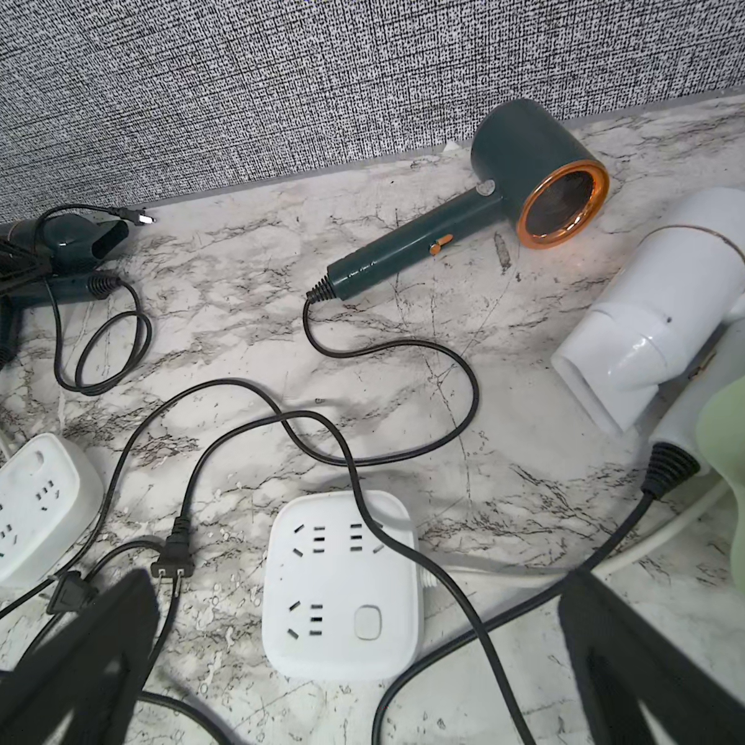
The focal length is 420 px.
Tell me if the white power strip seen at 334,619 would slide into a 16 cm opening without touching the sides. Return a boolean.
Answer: True
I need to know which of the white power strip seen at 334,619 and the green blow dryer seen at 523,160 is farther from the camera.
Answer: green blow dryer
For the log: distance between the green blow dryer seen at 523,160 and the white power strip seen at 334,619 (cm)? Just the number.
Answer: 34.1
